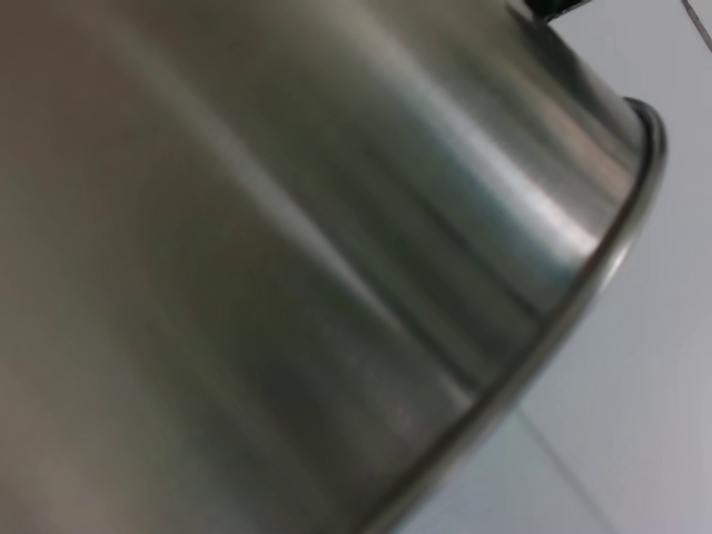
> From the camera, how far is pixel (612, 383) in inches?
29.5
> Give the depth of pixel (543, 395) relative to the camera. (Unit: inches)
30.0
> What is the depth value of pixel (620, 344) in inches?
29.0
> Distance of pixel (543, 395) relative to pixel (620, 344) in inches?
4.0
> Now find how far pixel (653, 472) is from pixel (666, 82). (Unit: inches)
16.6
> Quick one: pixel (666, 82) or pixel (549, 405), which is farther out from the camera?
pixel (549, 405)
